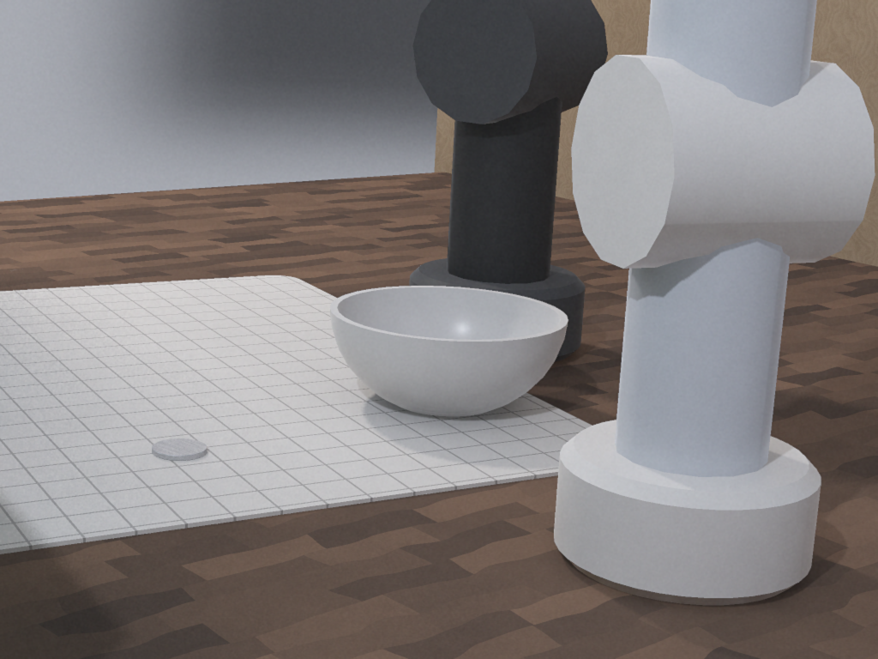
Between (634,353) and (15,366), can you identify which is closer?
(634,353)

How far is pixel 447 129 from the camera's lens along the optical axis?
4.235ft

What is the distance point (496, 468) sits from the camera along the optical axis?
55.8 centimetres

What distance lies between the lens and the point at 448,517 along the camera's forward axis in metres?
0.511

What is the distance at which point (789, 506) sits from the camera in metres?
0.450

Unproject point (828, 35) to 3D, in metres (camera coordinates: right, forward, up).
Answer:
(0.250, 0.996, 0.189)

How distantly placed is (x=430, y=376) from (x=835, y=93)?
205 millimetres

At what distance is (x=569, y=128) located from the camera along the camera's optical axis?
1.182m

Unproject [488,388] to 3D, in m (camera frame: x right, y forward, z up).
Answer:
(0.019, 0.596, -0.023)

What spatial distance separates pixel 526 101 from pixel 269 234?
1.137 ft

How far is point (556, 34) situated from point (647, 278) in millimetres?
244

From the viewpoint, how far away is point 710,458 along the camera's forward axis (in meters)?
0.456

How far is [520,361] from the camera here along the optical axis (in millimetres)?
594

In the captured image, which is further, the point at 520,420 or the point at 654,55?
the point at 520,420

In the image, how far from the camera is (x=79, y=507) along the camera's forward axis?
498 millimetres

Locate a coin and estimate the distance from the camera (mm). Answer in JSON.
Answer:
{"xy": [179, 450], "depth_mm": 553}

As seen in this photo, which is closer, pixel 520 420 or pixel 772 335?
pixel 772 335

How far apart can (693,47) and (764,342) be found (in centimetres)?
8.8
